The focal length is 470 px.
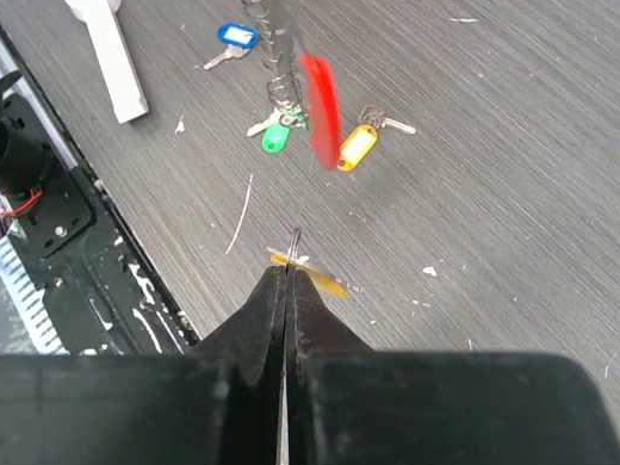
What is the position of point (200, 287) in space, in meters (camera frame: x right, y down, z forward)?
(-0.099, 0.050, 0.422)

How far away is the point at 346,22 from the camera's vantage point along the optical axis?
461 millimetres

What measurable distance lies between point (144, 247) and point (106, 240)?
0.043 metres

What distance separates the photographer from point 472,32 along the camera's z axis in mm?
433

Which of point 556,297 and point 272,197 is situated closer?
point 556,297

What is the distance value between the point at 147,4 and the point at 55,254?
29.6cm

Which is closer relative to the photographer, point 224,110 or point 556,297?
point 556,297

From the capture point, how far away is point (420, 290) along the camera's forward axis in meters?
0.387

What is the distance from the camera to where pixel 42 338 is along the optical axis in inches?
17.16

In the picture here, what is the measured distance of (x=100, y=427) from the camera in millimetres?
31

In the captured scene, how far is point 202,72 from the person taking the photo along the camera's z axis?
0.479m

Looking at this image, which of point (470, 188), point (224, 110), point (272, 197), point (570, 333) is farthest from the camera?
point (224, 110)

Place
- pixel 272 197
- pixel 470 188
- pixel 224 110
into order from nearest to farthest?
pixel 470 188, pixel 272 197, pixel 224 110

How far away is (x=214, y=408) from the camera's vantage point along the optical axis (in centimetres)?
3.8

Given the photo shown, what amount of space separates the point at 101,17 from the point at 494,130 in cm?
42.3

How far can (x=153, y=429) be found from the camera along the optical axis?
0.031 metres

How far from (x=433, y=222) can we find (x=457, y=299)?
67 mm

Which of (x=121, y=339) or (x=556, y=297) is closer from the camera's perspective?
(x=556, y=297)

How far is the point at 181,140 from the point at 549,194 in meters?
0.338

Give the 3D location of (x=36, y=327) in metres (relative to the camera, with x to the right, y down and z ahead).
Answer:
(-0.263, 0.091, 0.440)

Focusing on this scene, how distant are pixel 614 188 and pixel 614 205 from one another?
14 millimetres

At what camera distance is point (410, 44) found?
44.2 centimetres

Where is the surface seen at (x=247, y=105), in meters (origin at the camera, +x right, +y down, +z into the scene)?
(-0.062, -0.126, 0.459)
